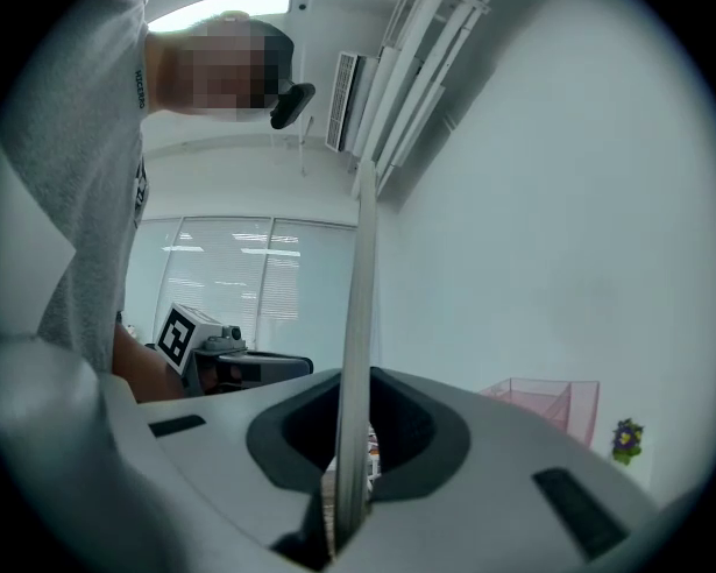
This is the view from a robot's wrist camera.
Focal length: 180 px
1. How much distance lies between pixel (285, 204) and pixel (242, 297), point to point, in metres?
1.047 metres
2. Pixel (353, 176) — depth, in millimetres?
1949 millimetres
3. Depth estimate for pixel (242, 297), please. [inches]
55.3 inches
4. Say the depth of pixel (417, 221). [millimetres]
1473 millimetres
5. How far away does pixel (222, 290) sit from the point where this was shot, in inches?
54.4 inches
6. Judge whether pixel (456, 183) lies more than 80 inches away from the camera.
Nope
